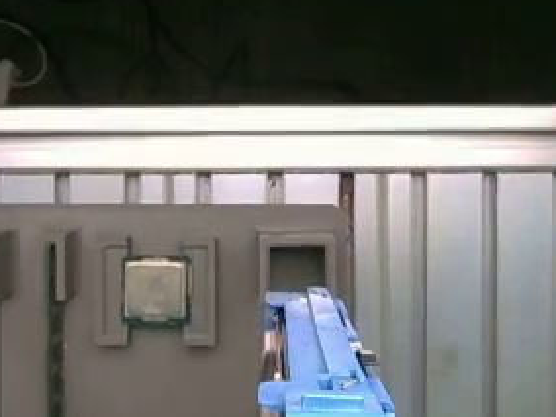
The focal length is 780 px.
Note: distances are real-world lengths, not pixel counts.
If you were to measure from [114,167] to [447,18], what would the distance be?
0.95m

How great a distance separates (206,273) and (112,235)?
55 mm

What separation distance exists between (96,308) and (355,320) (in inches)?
5.59

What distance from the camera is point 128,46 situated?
1.25 metres

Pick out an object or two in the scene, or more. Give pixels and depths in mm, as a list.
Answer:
- grey fixture plate (38, 361): 430 mm
- processor chip (153, 290): 416 mm

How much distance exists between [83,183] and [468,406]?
0.25m

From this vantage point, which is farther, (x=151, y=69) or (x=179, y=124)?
(x=151, y=69)

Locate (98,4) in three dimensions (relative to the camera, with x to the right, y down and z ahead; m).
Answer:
(-0.293, -0.334, 1.250)

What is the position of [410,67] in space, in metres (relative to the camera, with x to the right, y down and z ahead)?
(0.216, -0.231, 1.260)

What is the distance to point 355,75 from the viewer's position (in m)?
1.26

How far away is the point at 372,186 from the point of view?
0.43m

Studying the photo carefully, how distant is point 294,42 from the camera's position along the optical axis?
1255 millimetres

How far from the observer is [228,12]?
1251 millimetres

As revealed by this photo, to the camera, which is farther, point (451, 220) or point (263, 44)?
point (263, 44)

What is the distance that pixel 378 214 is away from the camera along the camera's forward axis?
43.5 centimetres

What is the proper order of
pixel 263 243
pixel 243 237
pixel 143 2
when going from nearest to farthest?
pixel 263 243, pixel 243 237, pixel 143 2

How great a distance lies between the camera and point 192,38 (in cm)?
125.3

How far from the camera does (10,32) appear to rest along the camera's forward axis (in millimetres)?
1253
